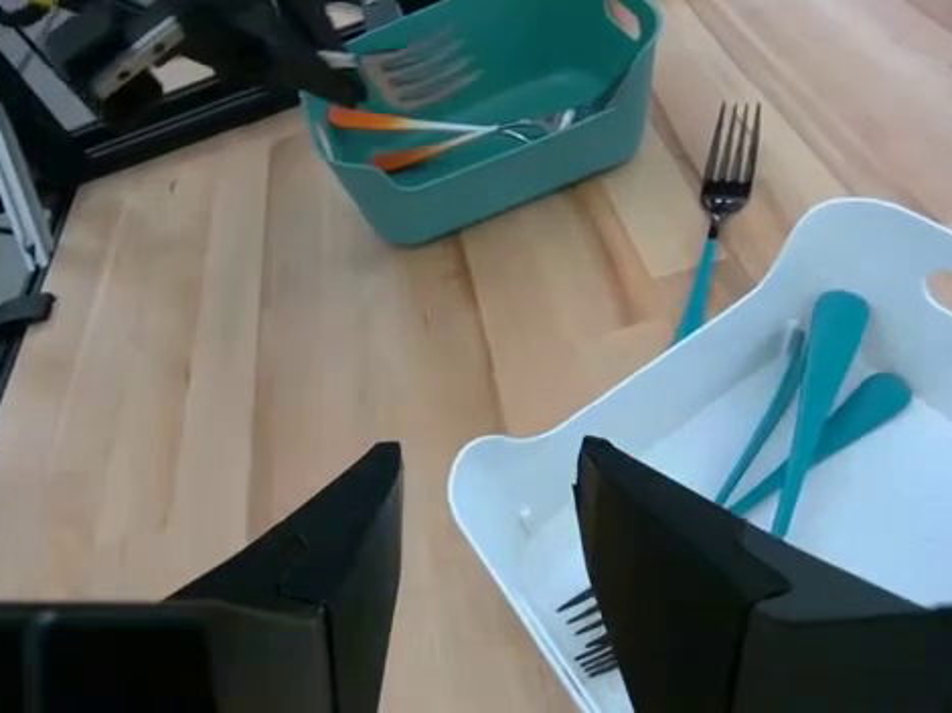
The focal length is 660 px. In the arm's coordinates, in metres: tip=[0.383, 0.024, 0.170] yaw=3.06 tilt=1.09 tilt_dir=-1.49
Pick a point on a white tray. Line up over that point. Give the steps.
White tray: at (940, 511)
Where the gripper would land: (604, 703)
Offset right in the image ≈ 0.132 m
Offset up in the image ≈ 0.056 m
Image right, in the arm's axes = (cos(yaw), sin(yaw)) = (cos(3.06), sin(3.06)) = (-0.997, 0.082)
Image up, in the arm's axes = (-sin(yaw), cos(yaw)) = (-0.082, -0.997)
Move = offset right × image right + offset up × image up = 0.132 × (-0.997, 0.082) + 0.056 × (-0.082, -0.997) = (-0.136, -0.045) m
Goal = tip + move = (0.383, 0.024) + (-0.136, -0.045) = (0.247, -0.021) m
Distance to move = √((-0.136)² + (-0.045)²) = 0.143 m
Already lined up (within 0.02 m)? 0.143 ≥ 0.02, so no
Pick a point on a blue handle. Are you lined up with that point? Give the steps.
Blue handle: at (878, 400)
Where the gripper would land: (604, 703)
Offset right in the image ≈ 0.127 m
Offset up in the image ≈ 0.102 m
Image right, in the arm's axes = (cos(yaw), sin(yaw)) = (cos(3.06), sin(3.06)) = (-0.997, 0.082)
Image up, in the arm's axes = (-sin(yaw), cos(yaw)) = (-0.082, -0.997)
Move = offset right × image right + offset up × image up = 0.127 × (-0.997, 0.082) + 0.102 × (-0.082, -0.997) = (-0.135, -0.091) m
Goal = tip + move = (0.383, 0.024) + (-0.135, -0.091) = (0.248, -0.067) m
Distance to move = √((-0.135)² + (-0.091)²) = 0.163 m
Lined up (within 0.02 m)? 0.163 ≥ 0.02, so no
